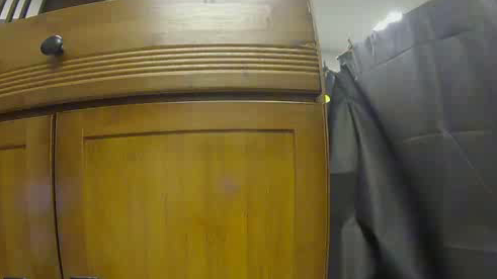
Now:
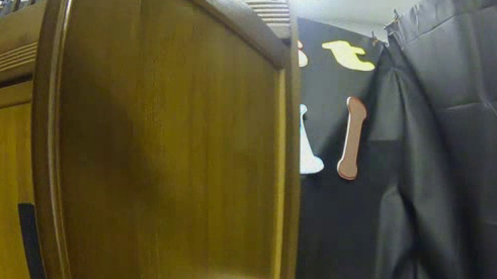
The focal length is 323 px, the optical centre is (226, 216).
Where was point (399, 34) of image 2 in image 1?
[353, 65]
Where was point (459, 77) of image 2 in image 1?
[417, 108]
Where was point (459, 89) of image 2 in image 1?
[417, 120]
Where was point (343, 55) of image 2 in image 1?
hidden
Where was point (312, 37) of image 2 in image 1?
hidden
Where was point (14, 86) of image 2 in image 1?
out of view
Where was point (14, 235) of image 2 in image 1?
out of view
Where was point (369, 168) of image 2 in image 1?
hidden
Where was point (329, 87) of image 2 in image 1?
hidden
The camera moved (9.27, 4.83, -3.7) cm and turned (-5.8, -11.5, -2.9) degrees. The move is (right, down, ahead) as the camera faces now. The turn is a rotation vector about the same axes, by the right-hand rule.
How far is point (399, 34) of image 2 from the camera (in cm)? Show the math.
Same point in image 1: (353, 65)
Lens distortion: too large to triangulate
Estimated depth ~ 116.7 cm
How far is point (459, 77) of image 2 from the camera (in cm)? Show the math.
Same point in image 1: (417, 108)
Lens distortion: too large to triangulate
Estimated depth ~ 77.7 cm
